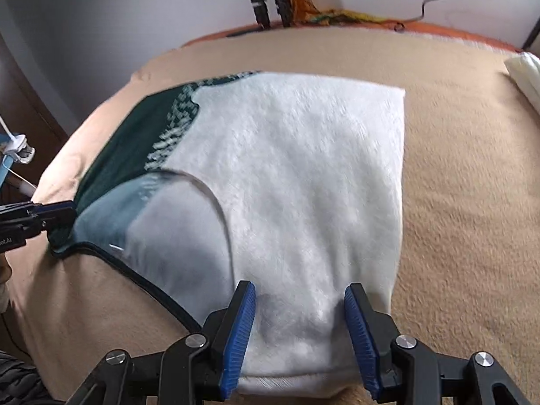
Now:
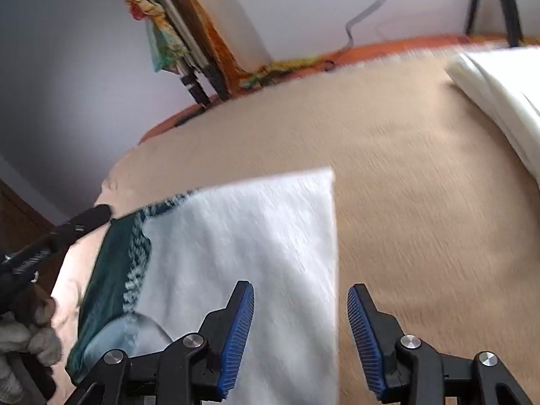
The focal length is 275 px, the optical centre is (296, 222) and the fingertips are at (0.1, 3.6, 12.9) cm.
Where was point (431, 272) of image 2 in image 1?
[482, 191]
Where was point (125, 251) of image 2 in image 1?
[163, 114]
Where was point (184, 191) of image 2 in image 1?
[251, 70]
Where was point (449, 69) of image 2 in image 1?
[508, 61]
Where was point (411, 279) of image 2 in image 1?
[465, 191]
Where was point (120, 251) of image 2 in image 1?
[154, 117]
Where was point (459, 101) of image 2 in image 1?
[511, 88]
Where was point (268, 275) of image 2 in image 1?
[340, 144]
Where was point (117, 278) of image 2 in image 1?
[143, 141]
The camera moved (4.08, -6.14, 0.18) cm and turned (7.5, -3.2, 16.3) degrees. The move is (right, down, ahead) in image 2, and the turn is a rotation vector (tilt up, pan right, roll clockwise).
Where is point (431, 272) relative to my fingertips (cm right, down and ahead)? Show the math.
Same point in image 1: (482, 191)
Lens distortion: too large to triangulate
Depth by eye ≈ 13.5 cm
Right of the camera ≈ 7.4 cm
Down from the camera ≈ 2.7 cm
From the fingertips = (right, down, depth) − fingertips = (7.4, 2.7, 13.5) − (0.1, 3.6, 12.9) = (7.3, -0.9, 0.6) cm
Between the fingers? no
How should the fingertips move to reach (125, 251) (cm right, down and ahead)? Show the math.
Same point in image 1: (163, 114)
Lens distortion: too large to triangulate
Depth by eye ≈ 27.6 cm
Right of the camera ≈ -20.1 cm
Down from the camera ≈ 3.3 cm
From the fingertips = (right, down, depth) − fingertips = (-20.1, 3.3, 27.6) − (0.1, 3.6, 12.9) = (-20.2, -0.3, 14.7) cm
Between the fingers? no
